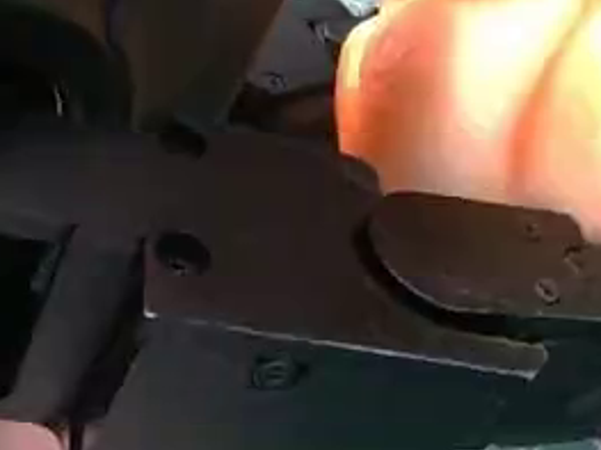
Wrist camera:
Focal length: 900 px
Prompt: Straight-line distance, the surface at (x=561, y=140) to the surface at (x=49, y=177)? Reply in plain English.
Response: distance from the surface at (x=561, y=140) to the surface at (x=49, y=177) is roughly 6 cm

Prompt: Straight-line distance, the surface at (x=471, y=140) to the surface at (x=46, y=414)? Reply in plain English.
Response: distance from the surface at (x=471, y=140) to the surface at (x=46, y=414) is roughly 5 cm

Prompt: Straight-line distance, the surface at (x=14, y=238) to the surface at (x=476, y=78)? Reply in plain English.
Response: distance from the surface at (x=14, y=238) to the surface at (x=476, y=78) is roughly 6 cm

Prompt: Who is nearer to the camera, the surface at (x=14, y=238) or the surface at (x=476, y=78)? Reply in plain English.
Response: Looking at the surface at (x=14, y=238) and the surface at (x=476, y=78), the camera sits closer to the surface at (x=14, y=238).

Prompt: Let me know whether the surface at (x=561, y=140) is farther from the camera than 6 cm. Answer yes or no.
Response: Yes.

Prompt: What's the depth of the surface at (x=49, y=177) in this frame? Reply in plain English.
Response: The estimated depth of the surface at (x=49, y=177) from the camera is 7 cm.

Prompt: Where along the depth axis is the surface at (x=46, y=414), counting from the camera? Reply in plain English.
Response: The range from the camera to the surface at (x=46, y=414) is 7 cm.

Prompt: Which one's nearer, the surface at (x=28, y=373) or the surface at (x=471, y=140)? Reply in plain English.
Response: In the depth comparison of the surface at (x=28, y=373) and the surface at (x=471, y=140), the closer one is the surface at (x=28, y=373).

